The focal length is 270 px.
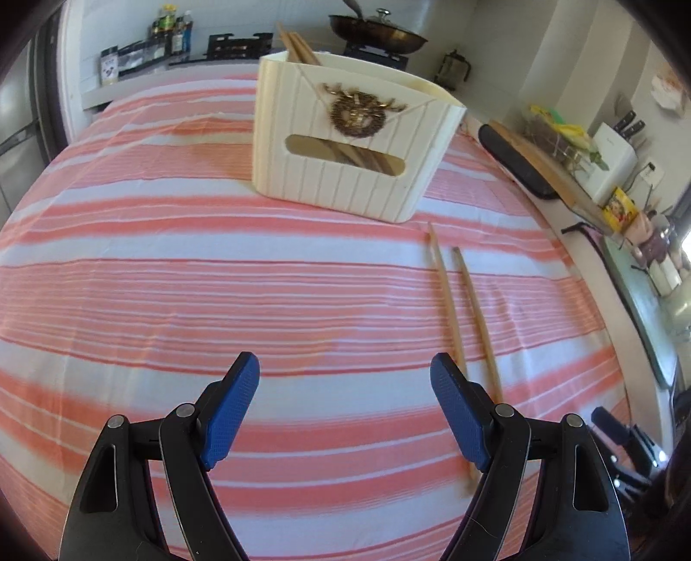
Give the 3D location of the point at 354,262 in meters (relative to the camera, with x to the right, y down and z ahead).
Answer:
(0.009, -0.017, 0.200)

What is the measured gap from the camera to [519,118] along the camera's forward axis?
1.957ft

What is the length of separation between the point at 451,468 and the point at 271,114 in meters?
0.267

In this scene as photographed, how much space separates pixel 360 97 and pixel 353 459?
8.69 inches

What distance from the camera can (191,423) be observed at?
0.063m

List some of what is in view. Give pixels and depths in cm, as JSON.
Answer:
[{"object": "cream ribbed utensil holder", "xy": [350, 143], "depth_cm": 17.7}]

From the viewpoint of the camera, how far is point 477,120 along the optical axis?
1.583 feet

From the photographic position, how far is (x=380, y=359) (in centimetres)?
16.0

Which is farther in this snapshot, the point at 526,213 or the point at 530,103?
the point at 530,103

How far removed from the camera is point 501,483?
0.136 feet

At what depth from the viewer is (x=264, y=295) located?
16.7cm

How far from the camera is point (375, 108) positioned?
152mm

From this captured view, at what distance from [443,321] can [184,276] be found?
0.189 meters

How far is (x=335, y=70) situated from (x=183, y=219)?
16.2 cm

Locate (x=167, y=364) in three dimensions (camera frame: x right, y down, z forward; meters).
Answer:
(-0.101, 0.046, 0.125)

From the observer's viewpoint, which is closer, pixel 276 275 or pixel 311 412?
pixel 311 412

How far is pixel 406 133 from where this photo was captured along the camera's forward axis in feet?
0.546

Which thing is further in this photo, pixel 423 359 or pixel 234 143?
pixel 234 143
